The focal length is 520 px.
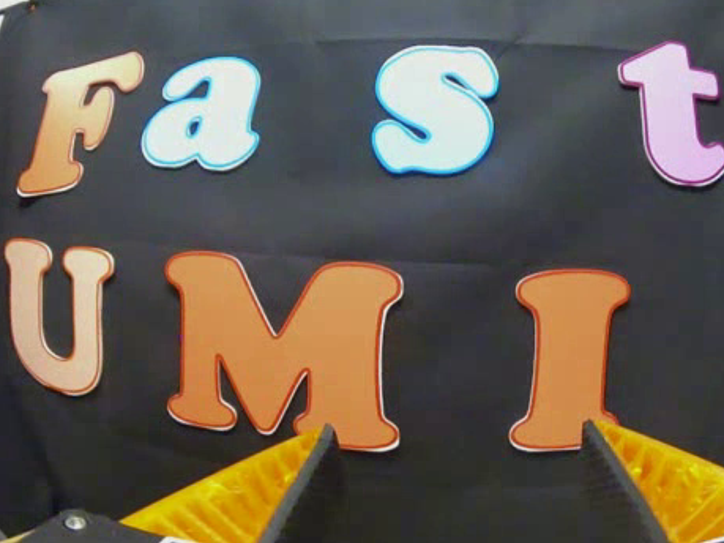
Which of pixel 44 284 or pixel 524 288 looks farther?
pixel 44 284

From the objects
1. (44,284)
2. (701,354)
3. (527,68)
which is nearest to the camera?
(701,354)

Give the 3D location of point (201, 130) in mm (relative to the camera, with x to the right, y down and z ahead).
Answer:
(-267, -245, 753)

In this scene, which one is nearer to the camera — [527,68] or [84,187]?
[527,68]

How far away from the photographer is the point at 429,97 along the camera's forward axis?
27.06 inches

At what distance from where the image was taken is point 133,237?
742 mm

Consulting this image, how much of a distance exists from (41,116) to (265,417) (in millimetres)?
786

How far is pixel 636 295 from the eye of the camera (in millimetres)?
608

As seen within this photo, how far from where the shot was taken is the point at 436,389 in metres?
0.646

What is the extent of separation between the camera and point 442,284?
2.144 ft

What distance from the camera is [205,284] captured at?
0.707m

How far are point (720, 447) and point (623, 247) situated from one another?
15.20 inches

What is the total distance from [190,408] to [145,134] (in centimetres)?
49.7

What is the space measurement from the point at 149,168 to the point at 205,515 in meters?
0.766

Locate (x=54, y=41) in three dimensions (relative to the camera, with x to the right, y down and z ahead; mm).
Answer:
(-743, -542, 880)

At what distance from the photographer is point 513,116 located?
66.4 cm

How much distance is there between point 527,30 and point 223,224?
584 mm

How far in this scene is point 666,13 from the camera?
633 mm

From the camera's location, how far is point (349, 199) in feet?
2.261

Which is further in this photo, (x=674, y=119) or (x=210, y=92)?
(x=210, y=92)

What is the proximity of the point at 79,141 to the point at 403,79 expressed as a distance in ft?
1.987

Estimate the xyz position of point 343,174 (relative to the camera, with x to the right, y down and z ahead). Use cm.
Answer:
(-2.9, -15.4, 70.0)

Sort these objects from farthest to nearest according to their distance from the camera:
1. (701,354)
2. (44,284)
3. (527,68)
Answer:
(44,284)
(527,68)
(701,354)
